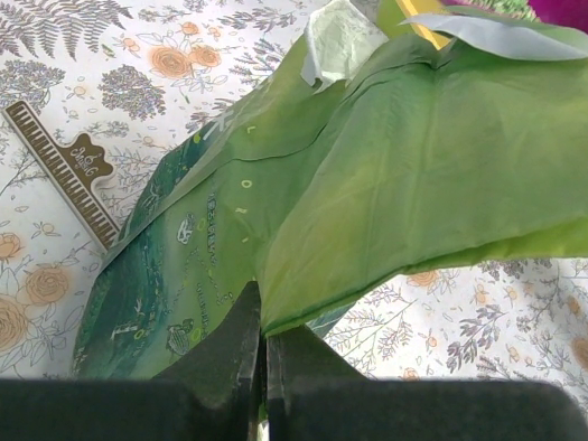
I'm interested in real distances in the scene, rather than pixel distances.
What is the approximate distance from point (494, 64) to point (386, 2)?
0.52 m

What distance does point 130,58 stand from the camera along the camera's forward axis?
17.66 inches

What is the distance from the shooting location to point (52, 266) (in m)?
0.33

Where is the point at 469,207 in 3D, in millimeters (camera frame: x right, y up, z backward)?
(36, 3, -101)

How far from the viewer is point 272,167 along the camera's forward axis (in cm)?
16.6

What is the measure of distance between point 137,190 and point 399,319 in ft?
0.84

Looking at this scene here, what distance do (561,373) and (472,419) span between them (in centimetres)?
55.1

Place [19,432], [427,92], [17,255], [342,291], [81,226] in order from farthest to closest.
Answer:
[81,226], [17,255], [427,92], [342,291], [19,432]

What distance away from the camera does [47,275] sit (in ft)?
1.07

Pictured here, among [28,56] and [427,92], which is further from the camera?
[28,56]

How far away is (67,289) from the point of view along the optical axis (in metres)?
0.33

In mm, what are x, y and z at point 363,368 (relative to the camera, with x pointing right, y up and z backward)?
(57, -124, -400)

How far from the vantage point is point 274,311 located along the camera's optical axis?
108mm

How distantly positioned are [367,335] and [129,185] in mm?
237

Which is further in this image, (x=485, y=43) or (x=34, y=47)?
(x=34, y=47)

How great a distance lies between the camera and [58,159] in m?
0.36

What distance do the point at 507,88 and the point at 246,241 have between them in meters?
0.09

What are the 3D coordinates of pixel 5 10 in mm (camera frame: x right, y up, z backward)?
(-256, 186, -414)

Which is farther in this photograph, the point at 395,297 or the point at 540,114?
the point at 395,297

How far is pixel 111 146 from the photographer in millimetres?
397

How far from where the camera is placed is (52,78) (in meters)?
0.40

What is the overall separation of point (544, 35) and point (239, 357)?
9.8cm

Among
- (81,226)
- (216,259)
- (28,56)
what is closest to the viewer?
(216,259)
